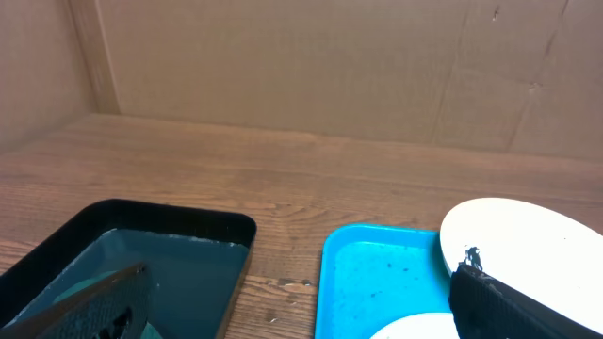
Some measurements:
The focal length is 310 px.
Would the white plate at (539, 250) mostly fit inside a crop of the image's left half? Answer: no
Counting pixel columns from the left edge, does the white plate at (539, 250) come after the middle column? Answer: yes
